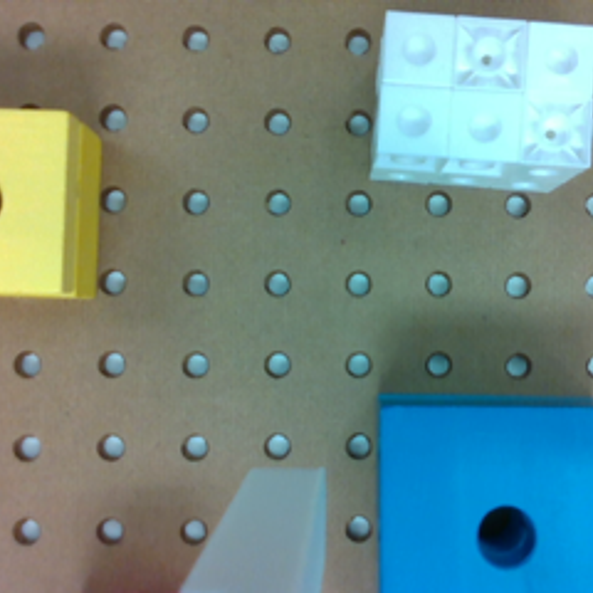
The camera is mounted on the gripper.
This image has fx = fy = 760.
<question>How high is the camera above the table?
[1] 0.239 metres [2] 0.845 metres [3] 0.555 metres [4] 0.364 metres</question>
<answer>1</answer>
